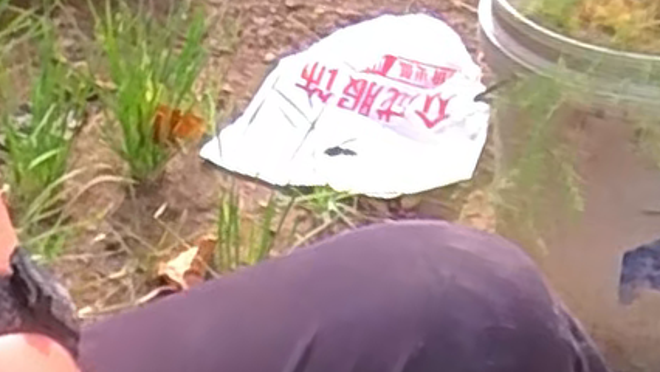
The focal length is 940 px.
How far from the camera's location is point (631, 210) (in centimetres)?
79.9

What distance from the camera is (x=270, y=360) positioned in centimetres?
36.0

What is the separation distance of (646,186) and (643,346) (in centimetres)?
19.6

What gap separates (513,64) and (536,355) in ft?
1.52

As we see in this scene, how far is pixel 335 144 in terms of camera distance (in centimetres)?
124.0

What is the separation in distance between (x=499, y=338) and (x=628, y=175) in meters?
0.46

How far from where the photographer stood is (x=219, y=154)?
1236 mm

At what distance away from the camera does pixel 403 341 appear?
13.97 inches

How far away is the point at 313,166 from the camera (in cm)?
121.6

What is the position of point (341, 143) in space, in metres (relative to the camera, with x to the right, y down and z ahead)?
(0.016, -0.057, 1.230)

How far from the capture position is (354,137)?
4.122ft

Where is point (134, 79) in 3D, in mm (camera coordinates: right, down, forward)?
(-254, -139, 1223)

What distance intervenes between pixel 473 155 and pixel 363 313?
82.6 centimetres

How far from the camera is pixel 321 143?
1.23 meters

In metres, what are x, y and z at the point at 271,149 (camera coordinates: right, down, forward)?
(-0.075, -0.049, 1.233)

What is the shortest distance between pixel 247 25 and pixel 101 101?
31.6 centimetres

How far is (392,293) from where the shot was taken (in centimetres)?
36.7
